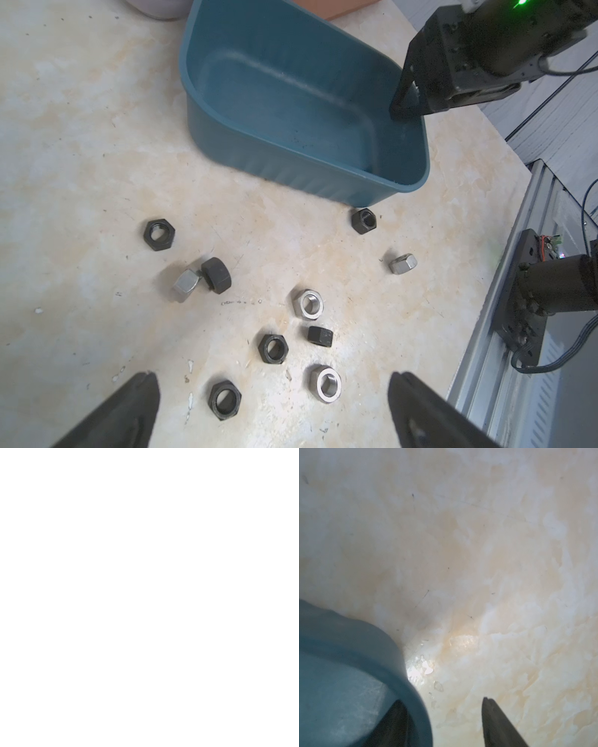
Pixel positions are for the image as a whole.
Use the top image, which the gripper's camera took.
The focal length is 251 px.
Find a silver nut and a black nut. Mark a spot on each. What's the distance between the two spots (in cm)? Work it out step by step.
Silver nut: pixel (324, 383), depth: about 20.8 cm
Black nut: pixel (224, 393), depth: about 18.1 cm
Difference across the image: about 7.9 cm
Depth difference = 20.8 - 18.1 = 2.7 cm
Distance = sqrt(difference across the image^2 + depth difference^2) = sqrt(7.9^2 + 2.7^2) = 8.3 cm
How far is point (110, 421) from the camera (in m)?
0.067
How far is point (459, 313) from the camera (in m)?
0.295
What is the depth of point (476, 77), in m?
0.198
